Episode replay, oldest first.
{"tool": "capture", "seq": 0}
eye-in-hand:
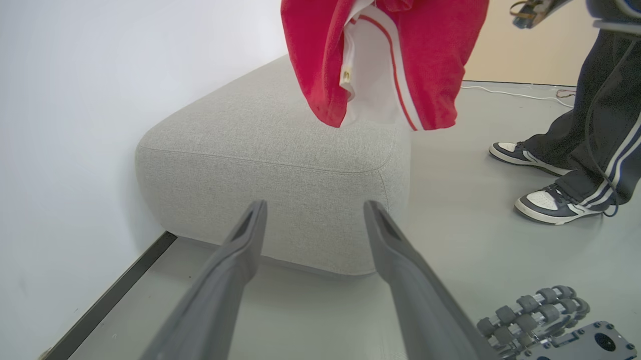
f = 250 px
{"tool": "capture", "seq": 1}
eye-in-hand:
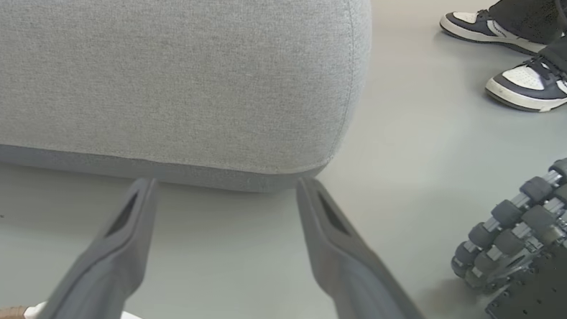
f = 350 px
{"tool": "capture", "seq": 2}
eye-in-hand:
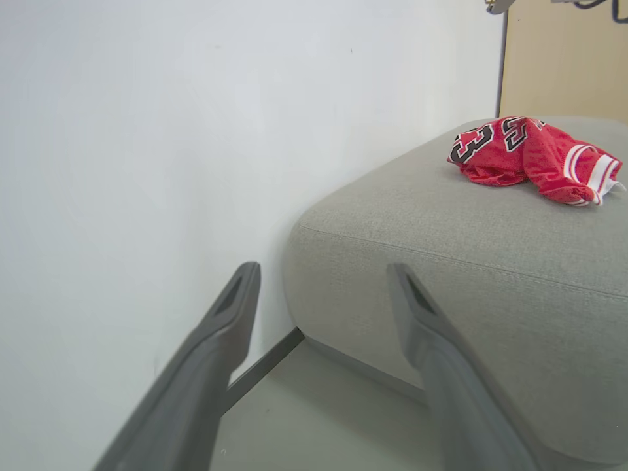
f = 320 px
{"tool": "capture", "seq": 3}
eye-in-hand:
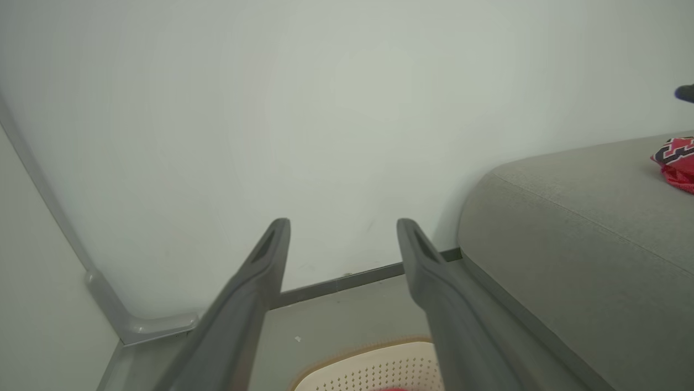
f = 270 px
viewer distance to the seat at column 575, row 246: 43.4 centimeters
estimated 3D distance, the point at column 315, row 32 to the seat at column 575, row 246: 56.3 centimeters
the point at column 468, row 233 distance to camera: 68.9 centimeters
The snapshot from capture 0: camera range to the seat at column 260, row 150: 40.5 centimeters
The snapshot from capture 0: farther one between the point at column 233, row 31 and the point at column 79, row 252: the point at column 233, row 31
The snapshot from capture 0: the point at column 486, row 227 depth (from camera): 67.7 centimeters
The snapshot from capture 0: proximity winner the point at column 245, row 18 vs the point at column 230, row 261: the point at column 230, row 261
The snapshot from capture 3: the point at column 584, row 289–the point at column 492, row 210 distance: 21.8 centimeters
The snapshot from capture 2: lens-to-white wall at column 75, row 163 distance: 37.0 centimeters
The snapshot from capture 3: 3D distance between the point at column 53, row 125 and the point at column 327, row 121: 45.9 centimeters
